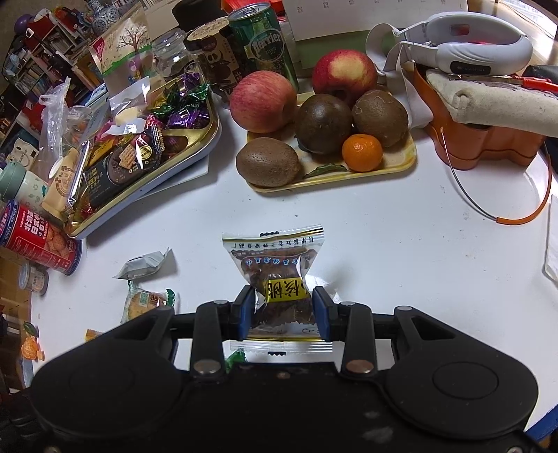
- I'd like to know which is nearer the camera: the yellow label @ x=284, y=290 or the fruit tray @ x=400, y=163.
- the yellow label
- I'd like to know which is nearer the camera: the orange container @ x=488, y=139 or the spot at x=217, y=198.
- the orange container @ x=488, y=139
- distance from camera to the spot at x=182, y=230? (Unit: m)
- 0.290m
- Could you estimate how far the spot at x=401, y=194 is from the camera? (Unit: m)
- 0.238m
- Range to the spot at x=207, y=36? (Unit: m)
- 0.244m
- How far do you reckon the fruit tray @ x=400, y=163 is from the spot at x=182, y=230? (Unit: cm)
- 25.4cm
